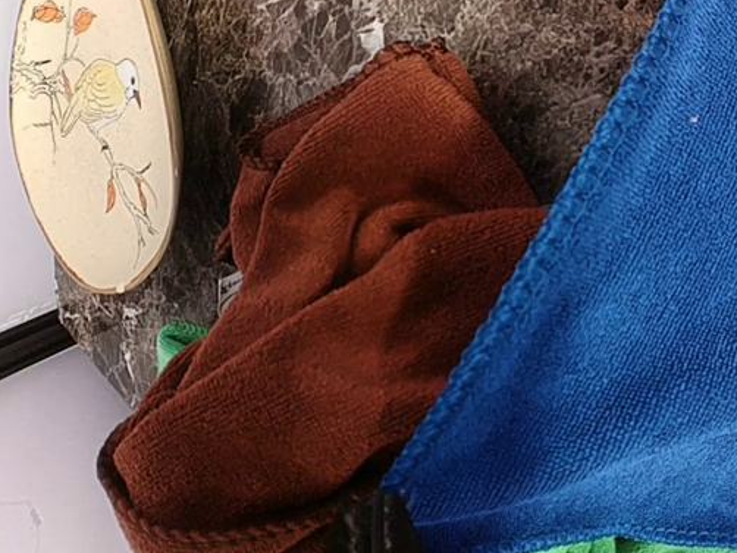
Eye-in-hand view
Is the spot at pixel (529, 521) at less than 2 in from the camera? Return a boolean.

false

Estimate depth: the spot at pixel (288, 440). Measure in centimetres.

11.4

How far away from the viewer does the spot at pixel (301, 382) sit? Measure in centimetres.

11.6

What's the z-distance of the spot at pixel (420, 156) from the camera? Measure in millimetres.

132

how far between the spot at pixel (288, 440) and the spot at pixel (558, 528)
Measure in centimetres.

7.1

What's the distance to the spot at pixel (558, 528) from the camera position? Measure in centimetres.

11.1

